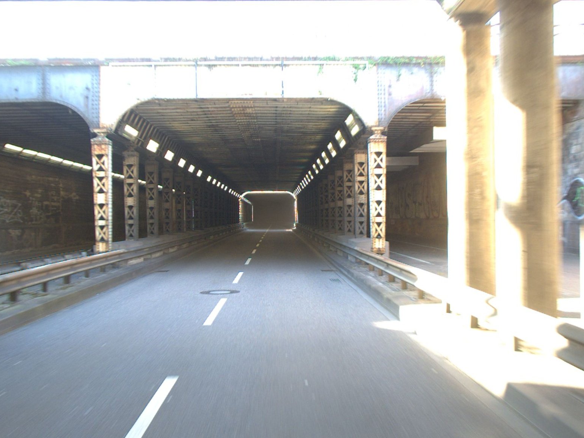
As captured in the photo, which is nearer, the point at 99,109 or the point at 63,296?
the point at 63,296

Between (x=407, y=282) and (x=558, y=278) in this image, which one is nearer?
(x=558, y=278)

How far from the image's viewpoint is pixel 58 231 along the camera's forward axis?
30159 millimetres

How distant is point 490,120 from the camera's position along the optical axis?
8.69 m

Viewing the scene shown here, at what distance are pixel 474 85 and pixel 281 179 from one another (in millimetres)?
45702

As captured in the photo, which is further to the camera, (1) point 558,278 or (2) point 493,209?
(2) point 493,209

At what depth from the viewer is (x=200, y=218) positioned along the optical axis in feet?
124

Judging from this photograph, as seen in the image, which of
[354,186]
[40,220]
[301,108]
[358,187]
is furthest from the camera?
[40,220]

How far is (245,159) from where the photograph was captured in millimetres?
35082

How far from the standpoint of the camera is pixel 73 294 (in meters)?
12.0

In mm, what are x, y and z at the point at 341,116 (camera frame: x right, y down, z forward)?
(1633, -3256, 20193)

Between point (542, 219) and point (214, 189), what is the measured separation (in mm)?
40649

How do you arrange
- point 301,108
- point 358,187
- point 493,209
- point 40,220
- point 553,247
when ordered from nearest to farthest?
point 553,247, point 493,209, point 301,108, point 358,187, point 40,220

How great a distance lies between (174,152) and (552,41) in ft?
71.6

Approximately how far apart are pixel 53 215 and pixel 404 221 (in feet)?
75.4

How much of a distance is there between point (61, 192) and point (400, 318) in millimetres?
25310

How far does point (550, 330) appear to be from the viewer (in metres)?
5.41

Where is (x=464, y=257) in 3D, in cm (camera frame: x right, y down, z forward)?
(250, 53, 880)

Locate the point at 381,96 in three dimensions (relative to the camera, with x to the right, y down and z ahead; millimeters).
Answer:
(2574, -3346, 17407)

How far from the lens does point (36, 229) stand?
1081 inches

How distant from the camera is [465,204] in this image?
8.77 metres

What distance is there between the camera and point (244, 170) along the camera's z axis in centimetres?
4298

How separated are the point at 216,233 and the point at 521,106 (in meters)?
37.7
